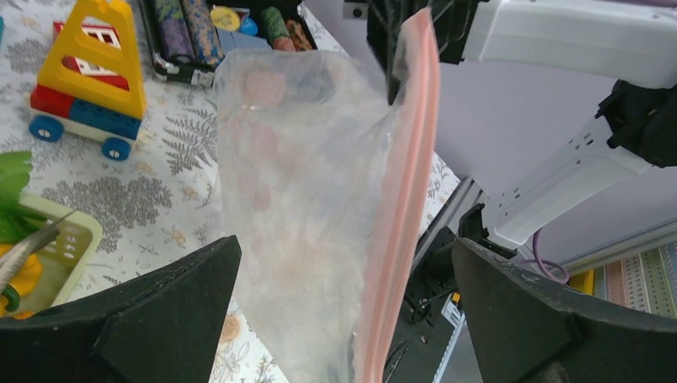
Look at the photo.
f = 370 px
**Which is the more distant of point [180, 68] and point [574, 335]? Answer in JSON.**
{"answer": "point [180, 68]"}

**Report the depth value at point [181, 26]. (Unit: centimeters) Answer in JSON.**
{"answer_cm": 53.0}

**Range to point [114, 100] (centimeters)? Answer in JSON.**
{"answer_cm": 39.1}

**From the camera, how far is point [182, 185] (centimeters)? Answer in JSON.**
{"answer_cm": 45.4}

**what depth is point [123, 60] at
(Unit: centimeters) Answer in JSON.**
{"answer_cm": 35.3}

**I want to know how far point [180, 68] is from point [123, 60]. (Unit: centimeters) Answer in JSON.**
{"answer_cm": 15.5}

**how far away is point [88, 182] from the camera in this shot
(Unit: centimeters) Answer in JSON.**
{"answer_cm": 39.7}

